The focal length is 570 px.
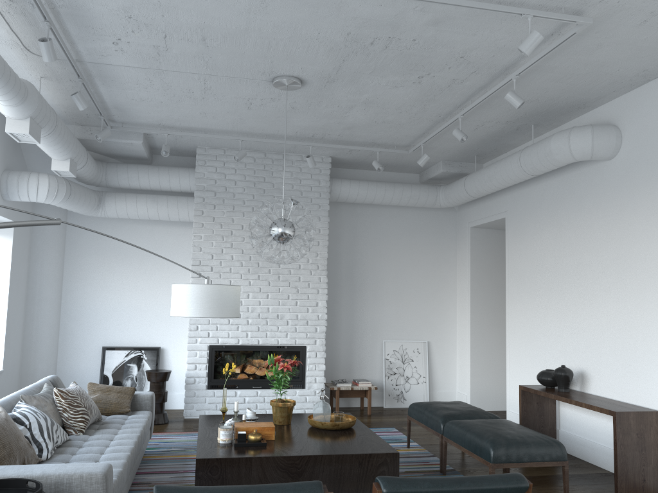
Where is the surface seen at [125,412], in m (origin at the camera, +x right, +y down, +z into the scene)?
(-1.70, 1.38, 4.75)

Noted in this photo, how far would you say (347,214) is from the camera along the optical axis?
7.81m

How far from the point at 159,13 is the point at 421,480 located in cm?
321

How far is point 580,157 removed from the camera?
503 cm

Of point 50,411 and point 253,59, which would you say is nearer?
point 50,411

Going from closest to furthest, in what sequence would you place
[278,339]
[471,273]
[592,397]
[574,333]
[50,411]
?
[50,411] → [592,397] → [574,333] → [278,339] → [471,273]

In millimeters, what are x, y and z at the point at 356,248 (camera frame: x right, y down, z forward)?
(373, 31, 7792)

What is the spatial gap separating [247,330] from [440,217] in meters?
3.19

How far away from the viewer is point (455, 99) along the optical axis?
5121 mm

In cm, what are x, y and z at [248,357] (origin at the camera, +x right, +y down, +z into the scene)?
(-96, 133, 679)

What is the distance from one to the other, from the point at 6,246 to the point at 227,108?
2850 mm

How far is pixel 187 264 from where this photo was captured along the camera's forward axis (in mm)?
7315

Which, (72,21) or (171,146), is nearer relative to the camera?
(72,21)

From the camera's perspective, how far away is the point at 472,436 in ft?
13.7

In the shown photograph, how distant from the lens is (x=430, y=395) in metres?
7.81

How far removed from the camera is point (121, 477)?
3.19m

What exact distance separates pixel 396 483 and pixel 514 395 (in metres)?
4.67

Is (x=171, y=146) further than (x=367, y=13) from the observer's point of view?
Yes

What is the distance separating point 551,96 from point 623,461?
3.02 metres

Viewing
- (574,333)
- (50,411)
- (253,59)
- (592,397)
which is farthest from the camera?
(574,333)

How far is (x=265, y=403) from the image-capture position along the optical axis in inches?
267

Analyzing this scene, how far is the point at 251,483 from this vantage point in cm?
354

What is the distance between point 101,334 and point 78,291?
59 centimetres
